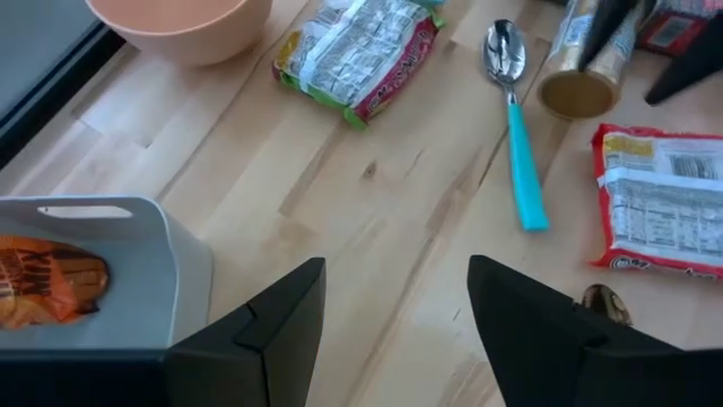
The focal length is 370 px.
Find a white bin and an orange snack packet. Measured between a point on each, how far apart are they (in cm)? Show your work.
White bin: at (154, 301), depth ≈ 27.3 cm
Orange snack packet: at (53, 275), depth ≈ 24.3 cm
Gap across the image ≈ 5.6 cm
Depth gap = 27.3 - 24.3 = 3.0 cm
Distance = √(gap across the image² + depth gap²) = √(5.6² + 3.0²) = 6.4 cm
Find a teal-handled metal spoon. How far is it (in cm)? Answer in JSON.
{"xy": [503, 49], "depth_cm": 32.0}
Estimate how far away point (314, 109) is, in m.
0.325
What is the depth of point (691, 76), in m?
0.203
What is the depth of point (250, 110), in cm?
32.7
